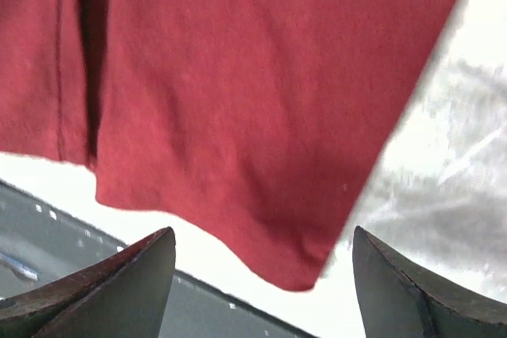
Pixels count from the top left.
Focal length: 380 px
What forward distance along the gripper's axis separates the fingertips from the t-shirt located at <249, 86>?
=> Approx. 5.4 cm
